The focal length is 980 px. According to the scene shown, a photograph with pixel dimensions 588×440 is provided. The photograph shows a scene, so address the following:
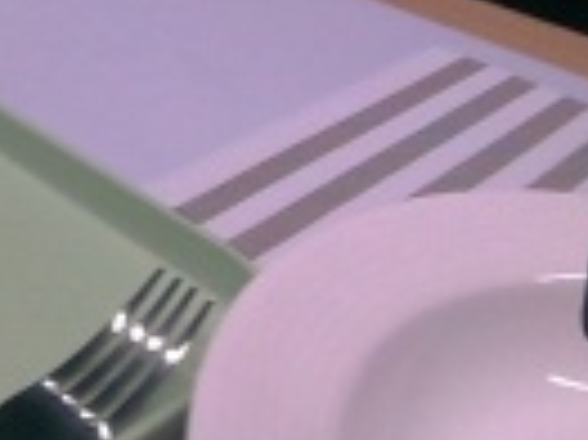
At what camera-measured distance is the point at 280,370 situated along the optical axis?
211 millimetres

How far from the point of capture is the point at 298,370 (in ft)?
0.701

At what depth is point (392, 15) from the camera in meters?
0.482

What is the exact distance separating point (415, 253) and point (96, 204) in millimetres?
99

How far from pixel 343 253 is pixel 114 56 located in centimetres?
19.4

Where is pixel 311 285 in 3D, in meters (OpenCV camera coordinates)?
(0.003, 0.015, 0.235)

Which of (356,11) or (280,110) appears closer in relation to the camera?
(280,110)

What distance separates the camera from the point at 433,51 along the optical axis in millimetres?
452

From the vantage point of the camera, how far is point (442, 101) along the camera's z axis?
409mm

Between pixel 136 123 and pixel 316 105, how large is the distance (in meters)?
0.074

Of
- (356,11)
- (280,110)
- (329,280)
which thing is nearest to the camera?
(329,280)

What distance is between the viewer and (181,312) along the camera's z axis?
0.877 ft

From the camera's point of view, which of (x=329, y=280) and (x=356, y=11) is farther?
(x=356, y=11)

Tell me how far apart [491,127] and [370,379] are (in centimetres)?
19.3

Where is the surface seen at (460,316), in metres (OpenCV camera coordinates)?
(0.037, 0.022, 0.249)

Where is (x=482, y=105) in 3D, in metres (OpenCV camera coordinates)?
(0.073, -0.047, 0.411)

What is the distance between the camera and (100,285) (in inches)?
10.71

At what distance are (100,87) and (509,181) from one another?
153mm

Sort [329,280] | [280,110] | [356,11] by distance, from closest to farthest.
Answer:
1. [329,280]
2. [280,110]
3. [356,11]

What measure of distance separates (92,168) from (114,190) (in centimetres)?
1.2

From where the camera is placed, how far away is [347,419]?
0.211m

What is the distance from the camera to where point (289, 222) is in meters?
0.320
